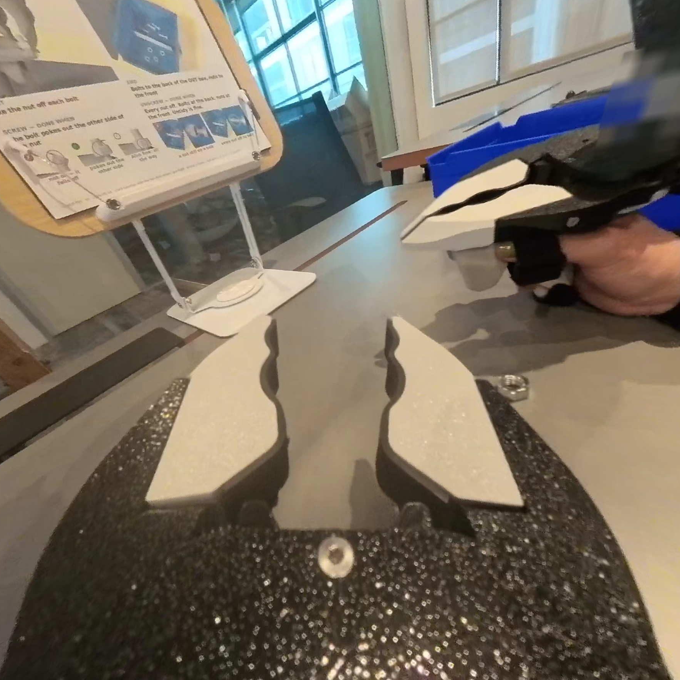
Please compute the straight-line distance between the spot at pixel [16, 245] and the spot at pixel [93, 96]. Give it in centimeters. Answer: 347.4
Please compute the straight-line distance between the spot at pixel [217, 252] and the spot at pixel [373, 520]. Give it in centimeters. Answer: 367.9
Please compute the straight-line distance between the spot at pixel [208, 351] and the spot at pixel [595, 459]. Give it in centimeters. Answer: 34.6
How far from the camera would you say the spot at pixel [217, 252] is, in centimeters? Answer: 339.9
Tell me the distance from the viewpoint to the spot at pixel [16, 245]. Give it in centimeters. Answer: 261.2
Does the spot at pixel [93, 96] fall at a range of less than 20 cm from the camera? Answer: Nope.
